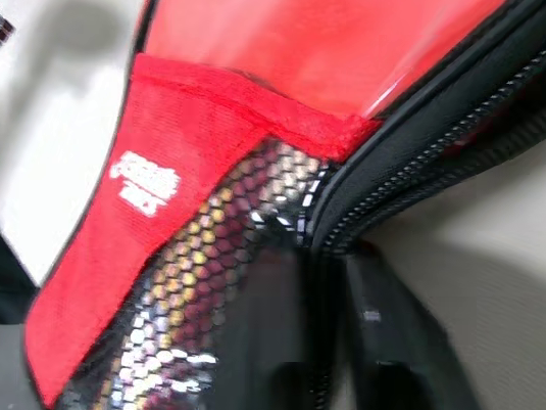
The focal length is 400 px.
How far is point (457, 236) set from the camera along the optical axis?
9.0 centimetres

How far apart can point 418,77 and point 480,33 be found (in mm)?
12

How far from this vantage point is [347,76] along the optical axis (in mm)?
94

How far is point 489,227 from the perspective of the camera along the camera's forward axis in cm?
8.7

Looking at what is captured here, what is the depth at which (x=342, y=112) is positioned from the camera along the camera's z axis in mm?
91

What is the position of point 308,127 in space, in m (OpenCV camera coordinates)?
(0.008, -0.017, 0.091)

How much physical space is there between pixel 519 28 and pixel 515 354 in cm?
6.2

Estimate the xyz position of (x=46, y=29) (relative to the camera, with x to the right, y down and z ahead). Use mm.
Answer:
(-163, -127, 291)

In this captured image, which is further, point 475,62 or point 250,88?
point 250,88

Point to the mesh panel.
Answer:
[208, 276]

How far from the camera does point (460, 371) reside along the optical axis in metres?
0.060

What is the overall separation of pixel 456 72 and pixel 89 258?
124mm

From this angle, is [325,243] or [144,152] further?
[144,152]

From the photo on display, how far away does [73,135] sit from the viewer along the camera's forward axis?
0.766 feet

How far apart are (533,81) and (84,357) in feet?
0.440

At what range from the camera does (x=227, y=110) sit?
10.9 centimetres

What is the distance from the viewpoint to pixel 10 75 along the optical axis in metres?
0.306

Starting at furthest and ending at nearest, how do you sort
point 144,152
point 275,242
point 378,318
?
point 144,152
point 275,242
point 378,318
